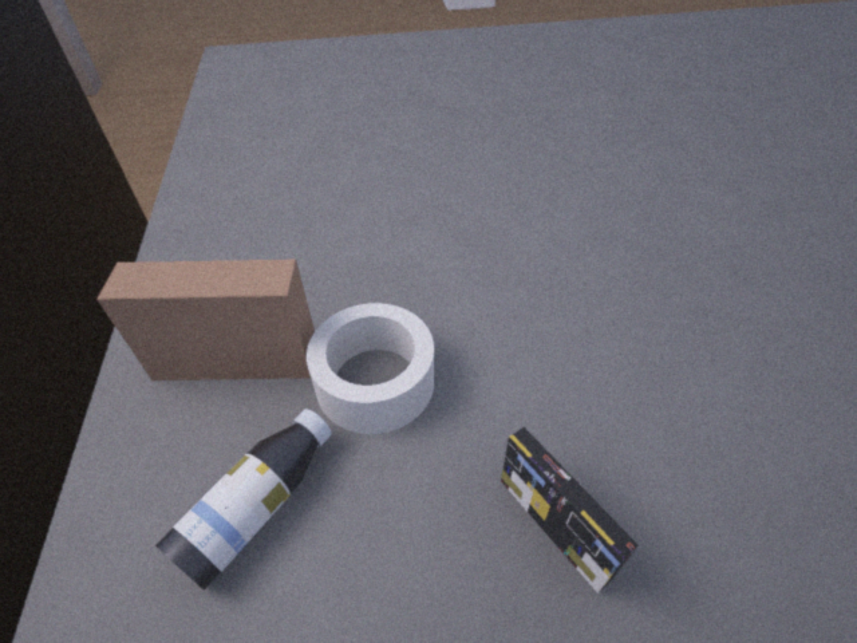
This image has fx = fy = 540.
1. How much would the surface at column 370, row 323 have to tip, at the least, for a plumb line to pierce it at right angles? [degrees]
89
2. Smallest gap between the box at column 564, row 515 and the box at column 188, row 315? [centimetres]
19.3
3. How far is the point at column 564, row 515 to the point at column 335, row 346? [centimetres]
23.9
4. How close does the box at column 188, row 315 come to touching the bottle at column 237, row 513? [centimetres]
5.3
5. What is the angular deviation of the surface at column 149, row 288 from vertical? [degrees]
90
